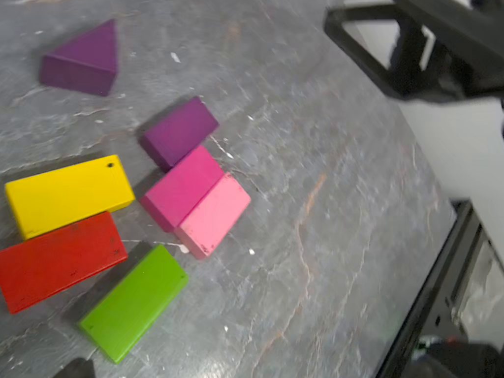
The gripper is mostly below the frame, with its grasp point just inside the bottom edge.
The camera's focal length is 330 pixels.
[request] Whether the green slab is to the gripper's right. Return a boolean.
[reply] false
[request] The yellow block — how far ahead of the fingertips along the approach axis (millimetres)? No need to be exact. Use a full sentence.
[reply] The forward distance from the fingertips along the gripper's pointing direction to the yellow block is 99 millimeters.
[request] Is the yellow block left or right of the gripper, and by how much (millimetres)? No need to be exact. Use a full sentence.
[reply] Measured sideways from the fingers, the position of the yellow block is 107 millimeters to the left.
[request] Measured only along the gripper's pointing direction, how far away from the fingertips is the green slab (millimetres)? No need to be exact. Use a full sentence.
[reply] Looking down the gripper's axis, the fingertips are behind the green slab by 73 millimeters.
